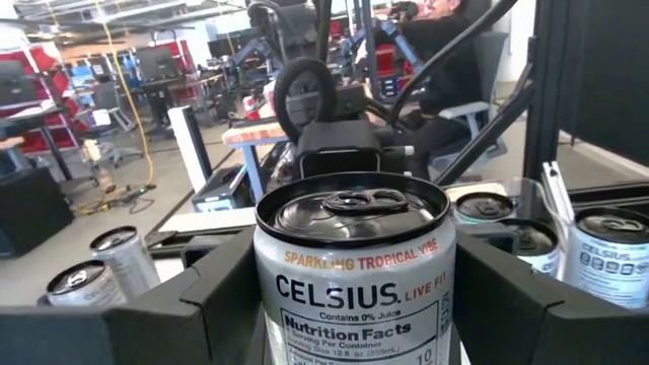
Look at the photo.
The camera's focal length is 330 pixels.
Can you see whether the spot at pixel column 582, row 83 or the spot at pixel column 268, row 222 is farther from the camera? In this photo, of the spot at pixel column 582, row 83 and the spot at pixel column 268, row 222, the more distant one is the spot at pixel column 582, row 83.
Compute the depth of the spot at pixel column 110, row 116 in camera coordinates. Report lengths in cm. The photo places the spot at pixel column 110, row 116 at a depth of 441.2 cm.
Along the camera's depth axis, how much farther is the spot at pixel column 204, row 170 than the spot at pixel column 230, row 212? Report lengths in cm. The distance from the camera to the spot at pixel column 204, row 170 exceeds that to the spot at pixel column 230, row 212 by 179.9 cm.
